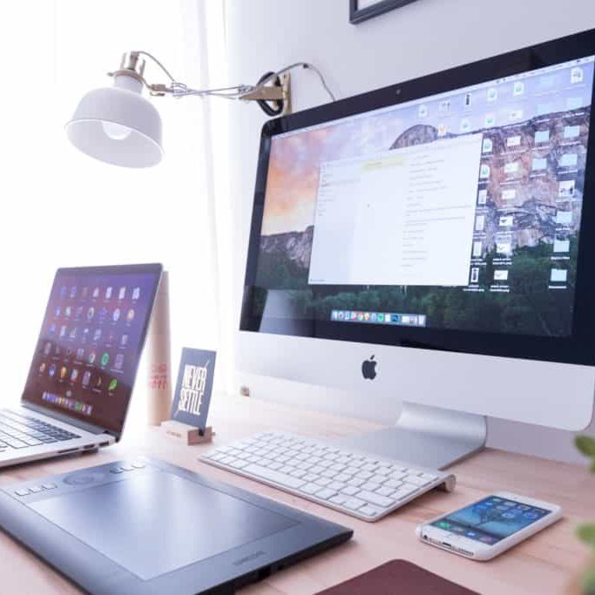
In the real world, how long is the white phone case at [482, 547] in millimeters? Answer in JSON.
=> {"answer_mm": 132}
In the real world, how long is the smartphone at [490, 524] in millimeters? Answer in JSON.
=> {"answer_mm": 142}
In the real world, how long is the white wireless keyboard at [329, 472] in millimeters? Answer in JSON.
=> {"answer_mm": 282}
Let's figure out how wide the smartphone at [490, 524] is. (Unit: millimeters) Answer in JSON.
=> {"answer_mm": 58}
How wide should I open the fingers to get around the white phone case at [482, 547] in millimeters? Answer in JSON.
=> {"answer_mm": 58}
